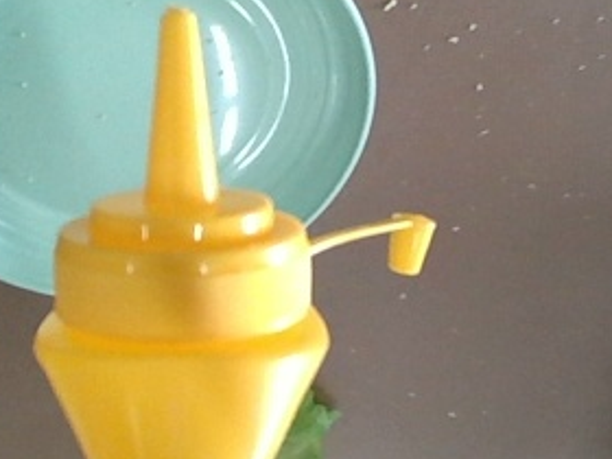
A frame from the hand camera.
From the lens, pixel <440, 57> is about 38.8 centimeters away.
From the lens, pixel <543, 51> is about 40.2 centimeters away.
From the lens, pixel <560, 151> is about 45.6 centimeters away.
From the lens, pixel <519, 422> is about 66.9 centimeters away.
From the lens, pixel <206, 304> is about 11.1 centimeters away.
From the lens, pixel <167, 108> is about 12.0 centimeters away.
